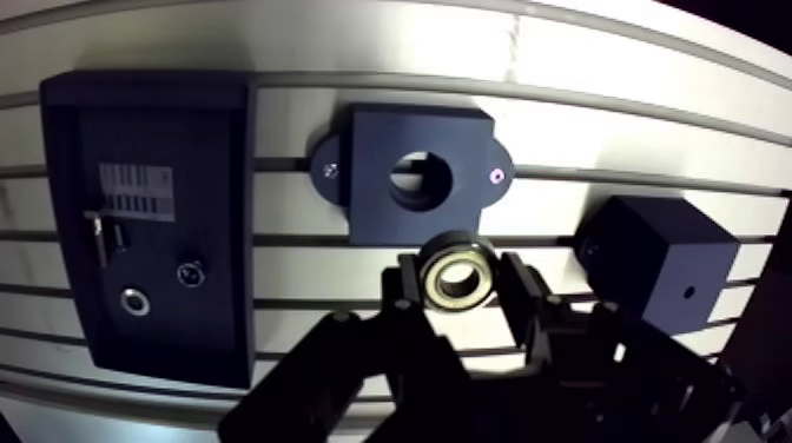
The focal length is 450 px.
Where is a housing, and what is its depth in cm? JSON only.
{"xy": [377, 141], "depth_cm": 23.0}
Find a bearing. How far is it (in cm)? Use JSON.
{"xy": [457, 277], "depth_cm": 18.3}
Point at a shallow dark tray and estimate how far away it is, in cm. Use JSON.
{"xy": [147, 87], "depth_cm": 19.8}
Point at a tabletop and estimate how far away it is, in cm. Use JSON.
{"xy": [588, 129], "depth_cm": 26.0}
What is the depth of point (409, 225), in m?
0.252
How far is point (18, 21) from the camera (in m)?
0.199
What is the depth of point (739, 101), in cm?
25.7
